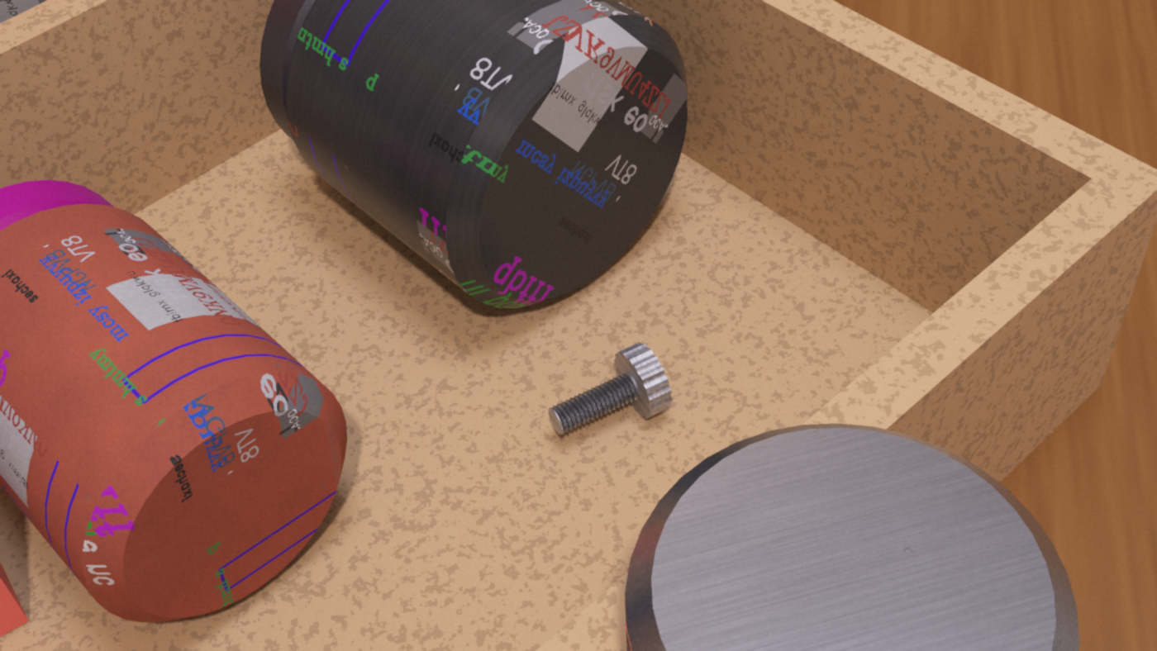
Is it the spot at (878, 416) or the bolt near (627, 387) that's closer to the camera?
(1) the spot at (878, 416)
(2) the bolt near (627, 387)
1
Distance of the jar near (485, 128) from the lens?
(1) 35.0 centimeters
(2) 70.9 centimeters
1
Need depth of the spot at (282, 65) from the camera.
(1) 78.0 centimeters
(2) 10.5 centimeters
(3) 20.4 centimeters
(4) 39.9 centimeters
4
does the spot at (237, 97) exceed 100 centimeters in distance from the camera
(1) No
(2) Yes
1
